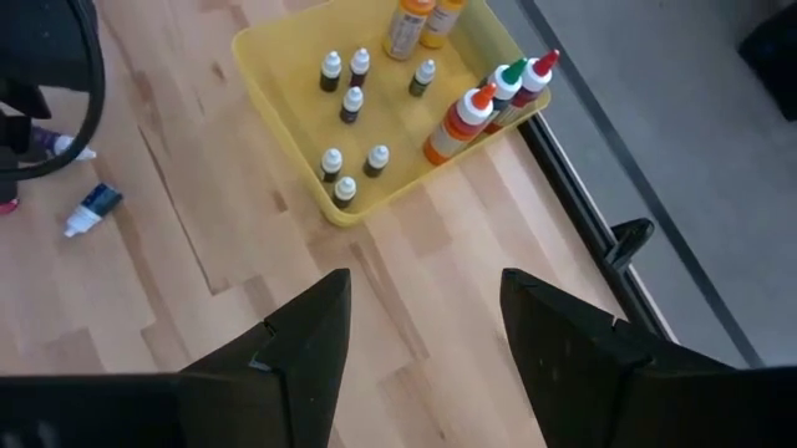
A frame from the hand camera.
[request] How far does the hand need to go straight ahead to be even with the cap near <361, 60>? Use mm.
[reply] I'd say 320 millimeters.
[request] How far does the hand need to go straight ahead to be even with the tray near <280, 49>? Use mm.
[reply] I'd say 316 millimeters.
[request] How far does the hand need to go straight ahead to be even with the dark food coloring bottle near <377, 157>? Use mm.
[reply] I'd say 266 millimeters.
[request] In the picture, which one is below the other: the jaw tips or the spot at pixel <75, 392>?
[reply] In the picture, the spot at pixel <75, 392> is below the jaw tips.
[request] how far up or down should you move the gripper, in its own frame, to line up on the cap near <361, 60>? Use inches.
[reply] The gripper should go 2.5 inches up.
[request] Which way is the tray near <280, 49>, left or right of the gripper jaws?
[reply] For the tray near <280, 49>, it's left.
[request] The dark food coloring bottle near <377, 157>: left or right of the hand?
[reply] Should be left.
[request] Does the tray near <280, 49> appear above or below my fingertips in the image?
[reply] In the image, the tray near <280, 49> is above the fingertips.
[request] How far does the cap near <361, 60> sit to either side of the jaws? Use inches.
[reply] Around 1.7 inches left.
